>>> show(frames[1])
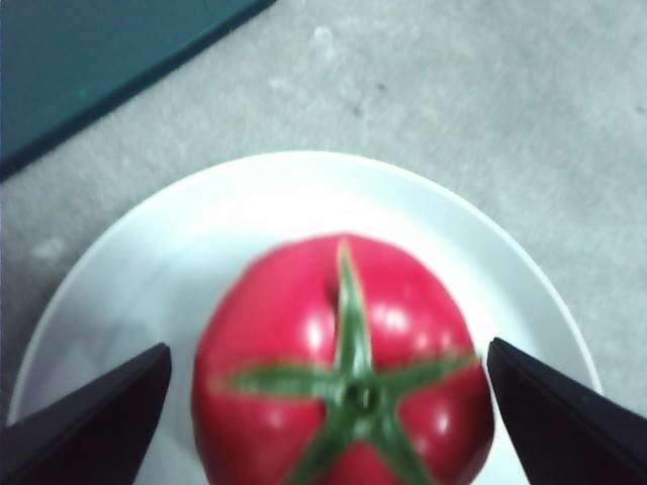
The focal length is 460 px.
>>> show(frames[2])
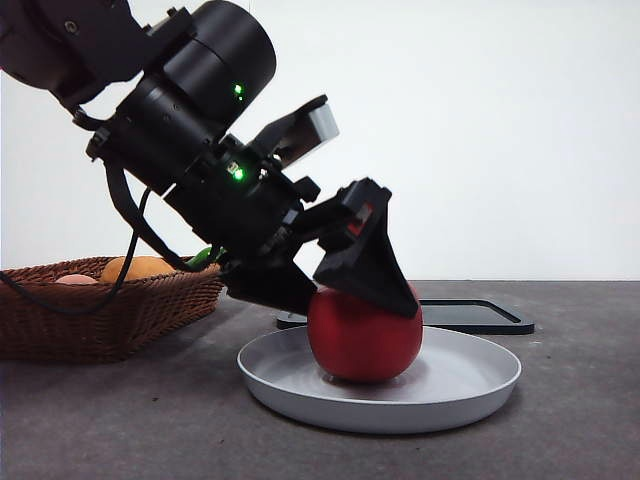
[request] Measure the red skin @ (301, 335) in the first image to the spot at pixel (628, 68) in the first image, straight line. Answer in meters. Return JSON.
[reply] {"value_m": 0.317}
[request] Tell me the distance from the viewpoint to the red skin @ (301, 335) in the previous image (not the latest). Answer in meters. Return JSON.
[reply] {"value_m": 0.098}
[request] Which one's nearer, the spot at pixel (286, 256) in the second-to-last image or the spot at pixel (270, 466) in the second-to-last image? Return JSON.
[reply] {"value": "spot at pixel (270, 466) in the second-to-last image"}
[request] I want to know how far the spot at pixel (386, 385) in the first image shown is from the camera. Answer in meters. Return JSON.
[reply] {"value_m": 0.095}
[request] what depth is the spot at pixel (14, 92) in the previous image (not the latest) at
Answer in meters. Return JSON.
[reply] {"value_m": 0.193}
